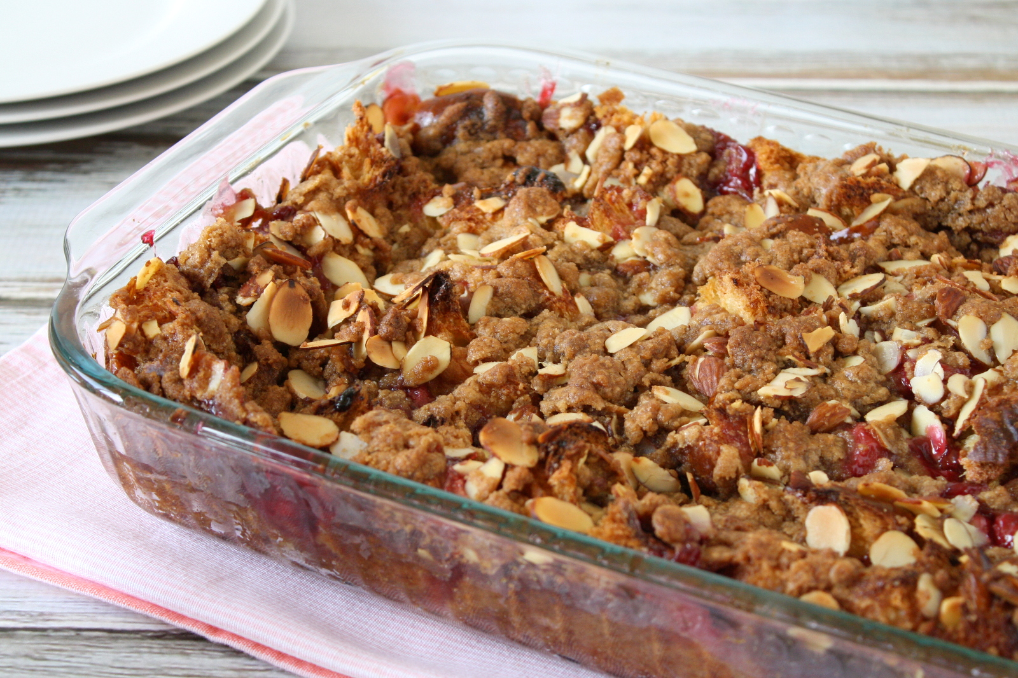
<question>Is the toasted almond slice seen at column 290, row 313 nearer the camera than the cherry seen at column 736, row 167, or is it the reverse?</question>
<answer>toasted almond slice</answer>
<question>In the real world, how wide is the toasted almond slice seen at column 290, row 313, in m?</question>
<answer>0.012</answer>
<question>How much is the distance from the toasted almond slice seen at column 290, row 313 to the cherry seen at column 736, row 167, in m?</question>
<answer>0.148</answer>
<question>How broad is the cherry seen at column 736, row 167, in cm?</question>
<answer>1.5</answer>
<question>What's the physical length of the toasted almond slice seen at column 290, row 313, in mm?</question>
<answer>17</answer>
